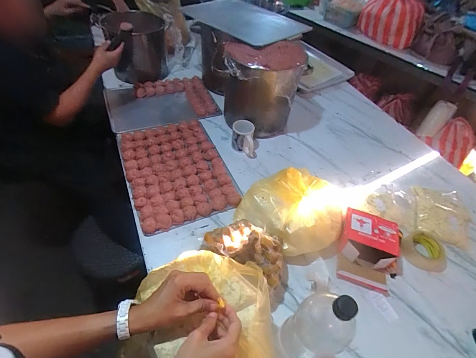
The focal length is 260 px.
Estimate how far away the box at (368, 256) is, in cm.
75.2
